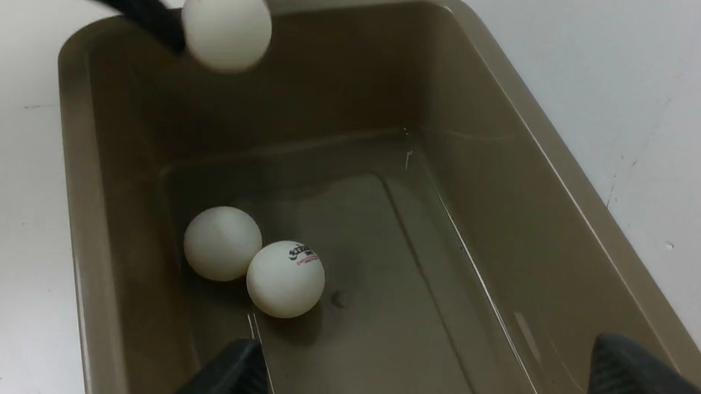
<question>I want to know how far the spot at (x=200, y=313) is from the camera. Round it.</question>
<answer>36 cm</answer>
<question>Compute the depth of the spot at (x=1, y=34) in camera coordinates. Round it.</question>
<answer>49 cm</answer>
<question>Estimate the distance from the camera to the spot at (x=619, y=99). Round it.</question>
<answer>29 cm</answer>
<question>Determine whether the spot at (x=115, y=232) is positioned at a distance of less than 40 cm from the camera. Yes or no?</question>
<answer>yes</answer>
<question>Does the spot at (x=574, y=222) appear closer to the camera than the spot at (x=156, y=65) in this picture? Yes or no?</question>
<answer>yes</answer>
<question>How far off is the spot at (x=533, y=124) from whoever took this picture? Round it.</question>
<answer>33 cm</answer>
